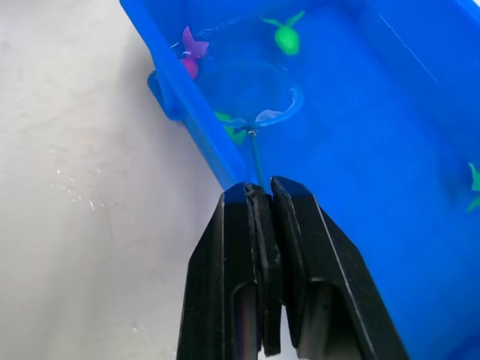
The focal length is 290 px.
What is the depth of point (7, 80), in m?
0.209
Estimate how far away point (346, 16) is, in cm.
23.5
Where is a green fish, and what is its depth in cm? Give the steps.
Position in the image: (286, 37)
Endpoints: (285, 23), (291, 56)
Size in the image = √((291 − 285)² + (56 − 23)²) = 34 px
Physical size ≈ 2.6 cm
Distance from the camera = focal length × physical size ÷ size in the image = 290 × 2.6 ÷ 34 = 22.2 cm
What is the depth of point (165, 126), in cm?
20.5
